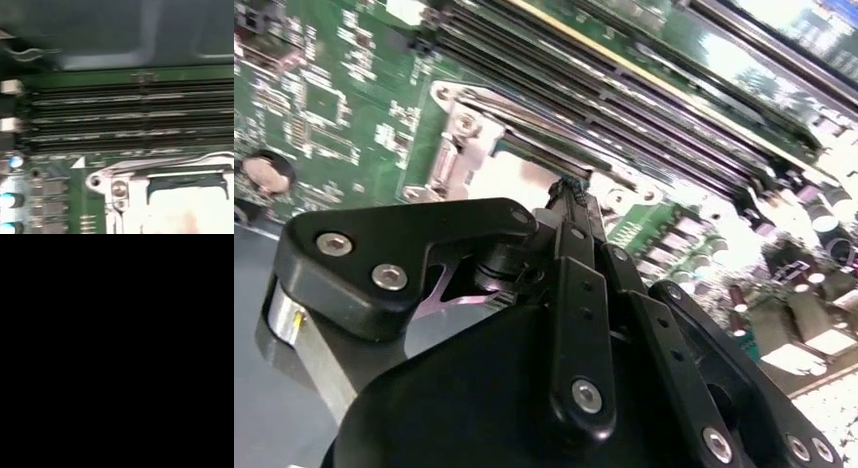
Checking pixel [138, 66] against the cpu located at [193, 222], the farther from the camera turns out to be pixel [138, 66].
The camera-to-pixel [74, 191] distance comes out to 7.3 inches.
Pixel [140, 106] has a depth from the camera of 7.7 inches.
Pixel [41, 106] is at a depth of 7.7 inches.
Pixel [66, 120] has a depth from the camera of 7.7 inches.
